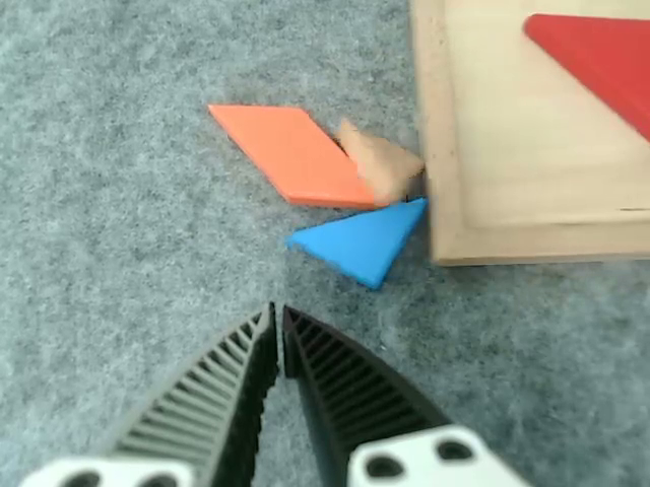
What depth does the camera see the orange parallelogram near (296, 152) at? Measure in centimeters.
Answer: It's roughly 15.8 cm from the lens.
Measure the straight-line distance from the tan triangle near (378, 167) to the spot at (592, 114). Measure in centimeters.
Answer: About 7.9 cm, straight-line.
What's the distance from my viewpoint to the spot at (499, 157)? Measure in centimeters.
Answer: It's roughly 15.8 cm from the lens.
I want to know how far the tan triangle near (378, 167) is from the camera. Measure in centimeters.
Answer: 15.1 cm from the camera.
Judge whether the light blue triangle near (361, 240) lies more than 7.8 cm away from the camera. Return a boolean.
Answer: True
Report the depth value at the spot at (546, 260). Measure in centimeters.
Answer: Maybe 14.3 cm.
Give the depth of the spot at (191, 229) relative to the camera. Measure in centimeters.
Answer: Looks like 16.4 cm.
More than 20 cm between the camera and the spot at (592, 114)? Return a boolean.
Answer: False
